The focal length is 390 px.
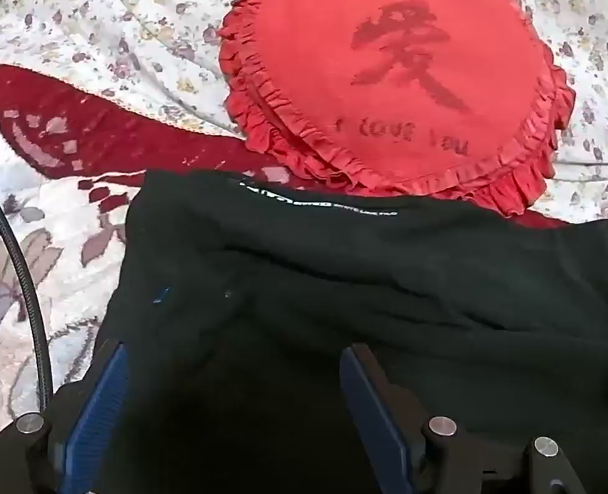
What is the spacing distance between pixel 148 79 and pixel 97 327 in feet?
1.195

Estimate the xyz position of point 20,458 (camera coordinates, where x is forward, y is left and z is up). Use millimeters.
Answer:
(52, 53, -42)

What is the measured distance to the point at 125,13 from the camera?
42.7 centimetres

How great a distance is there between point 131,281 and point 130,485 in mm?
127

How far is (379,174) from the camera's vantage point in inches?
13.84

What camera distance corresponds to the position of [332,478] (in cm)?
16.6

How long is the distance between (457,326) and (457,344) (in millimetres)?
11

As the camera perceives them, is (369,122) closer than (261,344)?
No

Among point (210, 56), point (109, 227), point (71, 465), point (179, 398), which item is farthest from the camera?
point (210, 56)

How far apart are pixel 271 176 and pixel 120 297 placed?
175mm

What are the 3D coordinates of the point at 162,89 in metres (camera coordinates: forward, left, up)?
(0.442, 0.173, 0.204)

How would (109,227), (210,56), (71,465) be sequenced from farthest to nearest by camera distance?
(210,56)
(109,227)
(71,465)

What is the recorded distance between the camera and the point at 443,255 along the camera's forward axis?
256 mm

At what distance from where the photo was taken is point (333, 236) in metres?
0.244

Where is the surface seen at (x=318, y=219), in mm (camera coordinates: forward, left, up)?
(253, -10, 18)

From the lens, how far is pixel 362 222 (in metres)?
0.264

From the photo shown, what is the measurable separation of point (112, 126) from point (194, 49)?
15.6 centimetres

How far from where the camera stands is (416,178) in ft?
1.144

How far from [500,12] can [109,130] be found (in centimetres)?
46.4

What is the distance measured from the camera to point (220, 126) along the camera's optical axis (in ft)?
1.422

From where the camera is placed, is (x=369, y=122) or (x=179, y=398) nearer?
(x=179, y=398)

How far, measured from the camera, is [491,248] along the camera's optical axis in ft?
0.877

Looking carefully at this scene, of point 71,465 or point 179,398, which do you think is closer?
point 71,465
